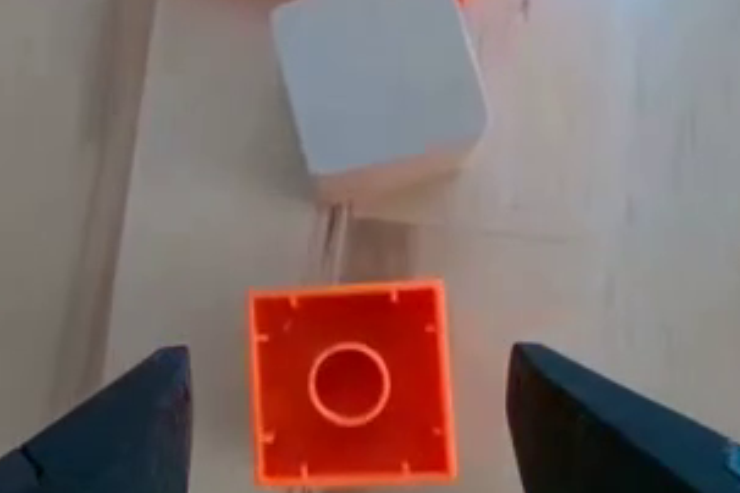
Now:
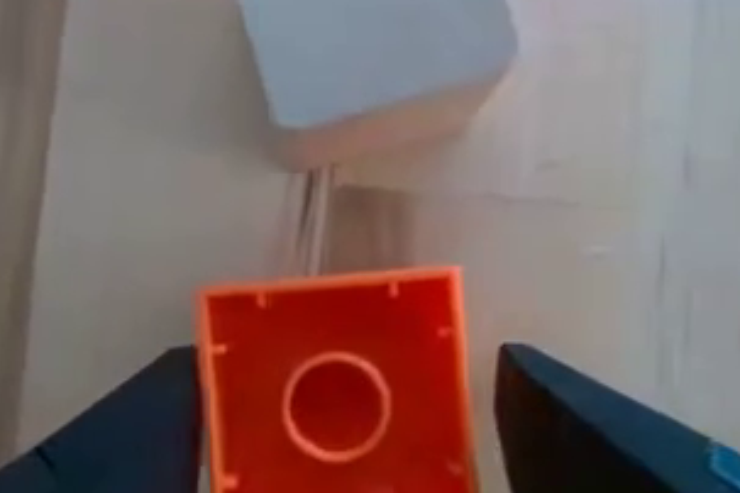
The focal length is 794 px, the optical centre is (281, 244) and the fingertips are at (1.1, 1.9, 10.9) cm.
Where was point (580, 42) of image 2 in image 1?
[546, 111]
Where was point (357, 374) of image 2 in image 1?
[366, 359]
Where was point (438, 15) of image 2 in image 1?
[429, 97]
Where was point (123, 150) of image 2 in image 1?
[189, 187]
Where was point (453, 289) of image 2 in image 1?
[437, 297]
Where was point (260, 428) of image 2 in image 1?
[291, 399]
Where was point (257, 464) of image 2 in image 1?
[288, 426]
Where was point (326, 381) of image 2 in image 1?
[342, 365]
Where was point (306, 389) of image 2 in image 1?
[326, 370]
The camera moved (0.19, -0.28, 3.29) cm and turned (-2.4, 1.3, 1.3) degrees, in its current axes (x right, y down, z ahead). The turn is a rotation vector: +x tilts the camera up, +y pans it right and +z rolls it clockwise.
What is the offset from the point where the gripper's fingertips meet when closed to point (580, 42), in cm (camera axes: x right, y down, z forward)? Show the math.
Match in image 1: (546, 111)
Lens distortion: small
With the camera's turn undone = (546, 111) rotated by (2.4, -1.3, -1.3) degrees = (525, 72)
Parallax in x = 525 - 580 = -55 px
Pixels from centre = 525 - 281 = 244 px
Depth = (focal length * move right - pixels from centre * move ahead) / parallax = (794 * 0.19 - 244 * 3.29) / (-55) = (150.86 - 802.76) / (-55) = -651.9 / (-55) = 11.9 cm
Right of the camera = (x - centre x) * depth / focal length = (580 - 281) * 11.9 / 794 = 4.5 cm
Down from the camera = (y - centre y) * depth / focal length = (42 - 244) * 11.9 / 794 = -3.0 cm
Offset = (right, down, depth) - fingertips = (4.5, -3.0, 11.9) - (1.1, 1.9, 10.9) = (3.4, -4.9, 1.0) cm
Between the fingers? no
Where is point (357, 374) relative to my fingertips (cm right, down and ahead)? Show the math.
Match in image 1: (366, 359)
Lens distortion: small
With the camera's turn undone = (366, 359) rotated by (2.4, -1.3, -1.3) degrees = (350, 323)
Parallax in y = 323 - 374 = -51 px
Pixels from centre = 323 - 244 = 79 px
Depth = (focal length * move down - pixels from centre * move ahead) / parallax = (794 * (-0.28) - 79 * 3.29) / (-51) = (-222.32 - 259.91) / (-51) = -482.23 / (-51) = 9.5 cm
Right of the camera = (x - centre x) * depth / focal length = (357 - 281) * 9.5 / 794 = 0.9 cm
Down from the camera = (y - centre y) * depth / focal length = (374 - 244) * 9.5 / 794 = 1.6 cm
Offset = (right, down, depth) - fingertips = (0.9, 1.6, 9.5) - (1.1, 1.9, 10.9) = (-0.2, -0.3, -1.4) cm
Between the fingers? yes
